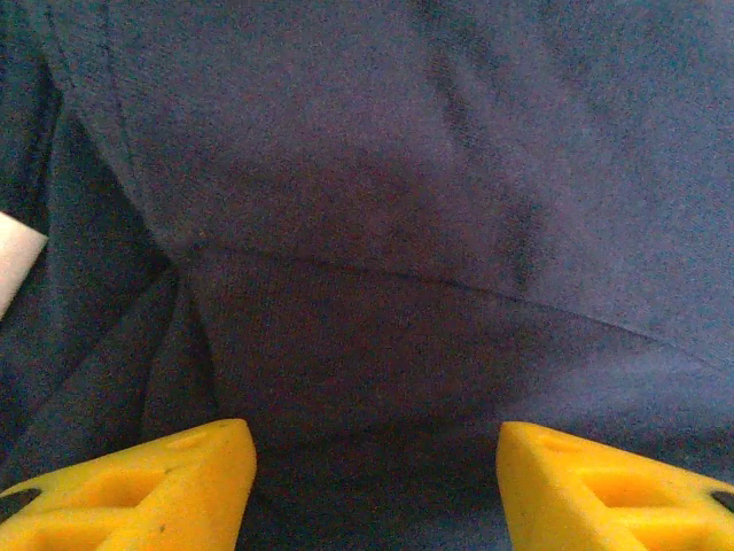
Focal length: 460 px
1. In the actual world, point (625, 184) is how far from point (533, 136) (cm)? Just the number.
2.6
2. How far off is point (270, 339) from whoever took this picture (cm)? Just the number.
9.3
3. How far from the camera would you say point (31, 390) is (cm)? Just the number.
8.8
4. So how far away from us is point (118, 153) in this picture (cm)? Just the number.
8.5
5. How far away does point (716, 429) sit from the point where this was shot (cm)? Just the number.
11.1
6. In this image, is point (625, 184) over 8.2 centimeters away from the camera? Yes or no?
Yes
